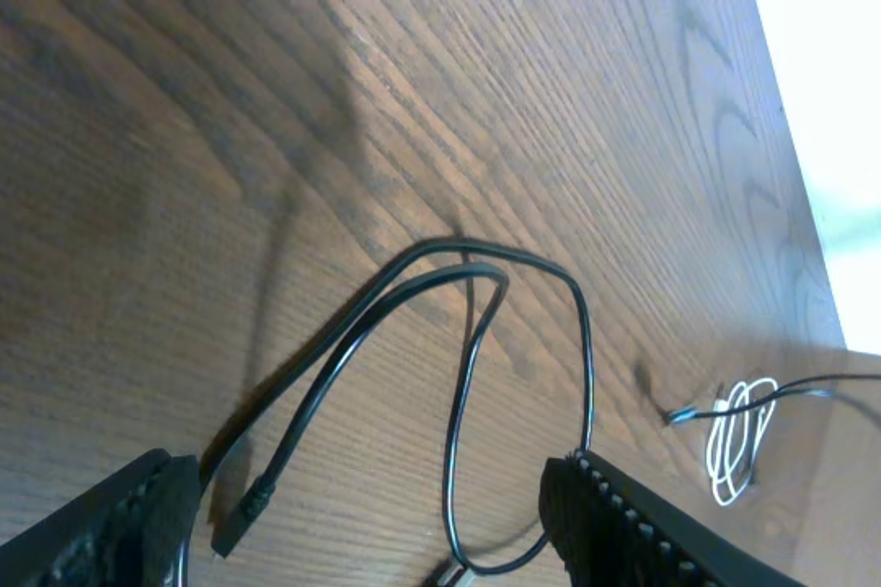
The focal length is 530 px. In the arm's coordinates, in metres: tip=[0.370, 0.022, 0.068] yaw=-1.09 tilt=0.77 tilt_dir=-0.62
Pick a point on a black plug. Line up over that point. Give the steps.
Black plug: at (255, 503)
Spot straight below the gripper: (190, 380)
Error right in the image ≈ 0.020 m
Error up in the image ≈ -0.044 m
Image right, in the arm's axes = (cos(yaw), sin(yaw)) = (cos(-1.09), sin(-1.09)) = (0.462, -0.887)
Image up, in the arm's axes = (-sin(yaw), cos(yaw)) = (0.887, 0.462)
Move = error right × image right + error up × image up = 0.020 × (0.462, -0.887) + (-0.044) × (0.887, 0.462) = (-0.030, -0.038) m
Goal = tip + move = (0.370, 0.022) + (-0.030, -0.038) = (0.340, -0.016) m
Length of the move = √((-0.030)² + (-0.038)²) = 0.048 m
Lined up before moving (within 0.02 m)? 0.048 ≥ 0.02, so no
